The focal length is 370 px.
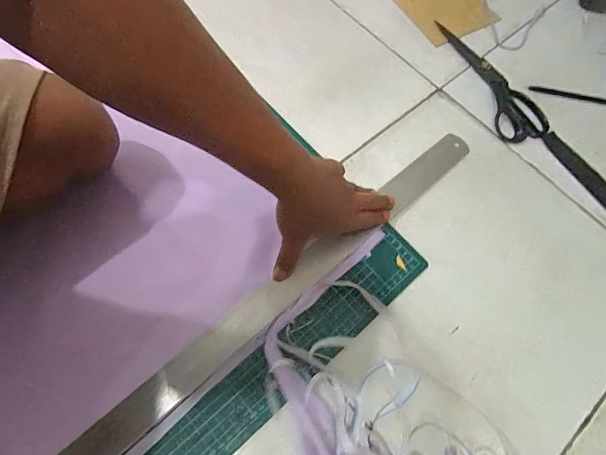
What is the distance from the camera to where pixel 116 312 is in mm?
395

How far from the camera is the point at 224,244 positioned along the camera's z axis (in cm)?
43.3

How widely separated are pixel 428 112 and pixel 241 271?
0.356m

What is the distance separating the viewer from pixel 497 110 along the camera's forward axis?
0.541m

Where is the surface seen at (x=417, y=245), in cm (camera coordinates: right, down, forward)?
(14.3, 2.2, 45.9)

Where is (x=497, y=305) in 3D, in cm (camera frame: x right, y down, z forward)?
(23.4, 9.4, 44.5)

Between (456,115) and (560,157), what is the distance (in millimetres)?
154

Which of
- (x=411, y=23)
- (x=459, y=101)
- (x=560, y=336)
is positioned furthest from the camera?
(x=411, y=23)

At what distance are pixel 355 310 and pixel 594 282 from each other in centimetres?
31.8

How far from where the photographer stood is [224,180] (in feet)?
1.473

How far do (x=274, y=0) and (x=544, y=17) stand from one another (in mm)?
457

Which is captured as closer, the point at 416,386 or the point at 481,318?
the point at 416,386

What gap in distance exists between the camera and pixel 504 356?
0.415m

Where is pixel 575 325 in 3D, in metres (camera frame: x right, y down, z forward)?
(0.327, 0.117, 0.443)

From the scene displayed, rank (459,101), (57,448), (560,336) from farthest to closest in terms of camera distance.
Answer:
(459,101) → (560,336) → (57,448)

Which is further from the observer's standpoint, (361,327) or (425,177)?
(425,177)

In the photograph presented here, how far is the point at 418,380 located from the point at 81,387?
345 millimetres

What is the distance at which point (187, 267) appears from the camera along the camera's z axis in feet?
1.390

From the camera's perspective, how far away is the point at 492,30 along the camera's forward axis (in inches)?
24.00

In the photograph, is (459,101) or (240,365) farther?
(459,101)

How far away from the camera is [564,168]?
519 millimetres

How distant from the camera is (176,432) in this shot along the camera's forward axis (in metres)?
0.365

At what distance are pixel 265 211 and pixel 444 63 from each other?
14.96 inches
